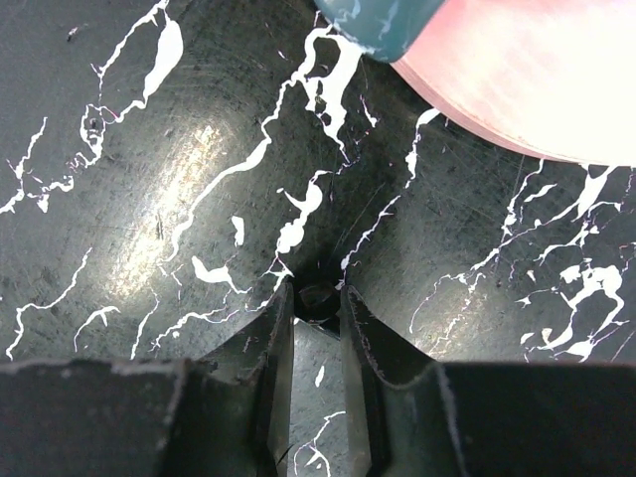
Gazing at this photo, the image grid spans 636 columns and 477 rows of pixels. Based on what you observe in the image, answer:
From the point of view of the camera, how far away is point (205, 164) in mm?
140

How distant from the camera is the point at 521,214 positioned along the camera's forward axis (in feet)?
0.47

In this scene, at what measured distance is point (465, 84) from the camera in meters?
0.11

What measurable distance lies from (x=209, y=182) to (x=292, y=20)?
0.203 feet

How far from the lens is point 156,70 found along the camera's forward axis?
132 millimetres

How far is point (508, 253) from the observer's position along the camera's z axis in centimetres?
14.8

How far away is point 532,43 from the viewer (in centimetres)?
10.3

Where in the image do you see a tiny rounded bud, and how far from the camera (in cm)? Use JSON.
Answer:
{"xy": [318, 295], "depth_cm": 14.7}

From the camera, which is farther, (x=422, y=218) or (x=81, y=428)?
(x=422, y=218)

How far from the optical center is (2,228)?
0.15 m

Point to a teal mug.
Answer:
[383, 20]

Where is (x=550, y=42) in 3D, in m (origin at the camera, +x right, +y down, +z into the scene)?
(0.061, -0.054, 0.103)

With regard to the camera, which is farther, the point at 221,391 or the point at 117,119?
the point at 117,119

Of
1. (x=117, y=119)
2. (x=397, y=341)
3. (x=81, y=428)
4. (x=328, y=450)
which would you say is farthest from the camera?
(x=328, y=450)

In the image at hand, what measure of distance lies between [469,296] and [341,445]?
8.6 cm

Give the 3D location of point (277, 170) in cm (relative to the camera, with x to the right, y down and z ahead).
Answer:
(-1.6, -2.6, 14.0)

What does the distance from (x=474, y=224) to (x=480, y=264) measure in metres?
0.02

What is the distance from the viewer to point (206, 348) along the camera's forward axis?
15.9cm

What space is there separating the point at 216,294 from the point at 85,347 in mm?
60
